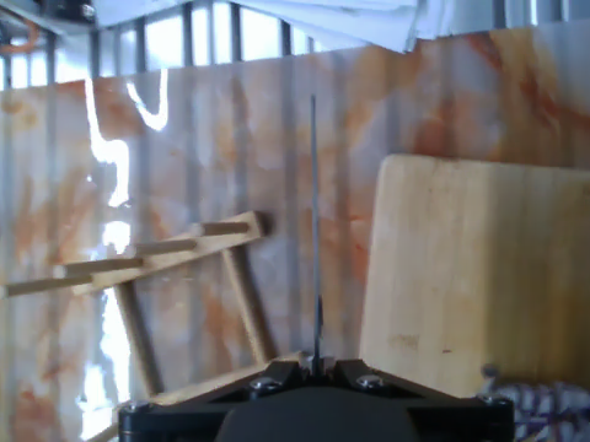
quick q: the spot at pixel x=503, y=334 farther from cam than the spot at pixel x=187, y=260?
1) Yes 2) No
2

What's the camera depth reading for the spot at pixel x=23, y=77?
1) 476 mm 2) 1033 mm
1

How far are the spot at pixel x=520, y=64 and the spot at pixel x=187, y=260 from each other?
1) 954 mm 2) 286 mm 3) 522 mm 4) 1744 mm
2

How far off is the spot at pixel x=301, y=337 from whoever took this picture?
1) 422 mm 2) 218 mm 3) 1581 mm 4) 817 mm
1

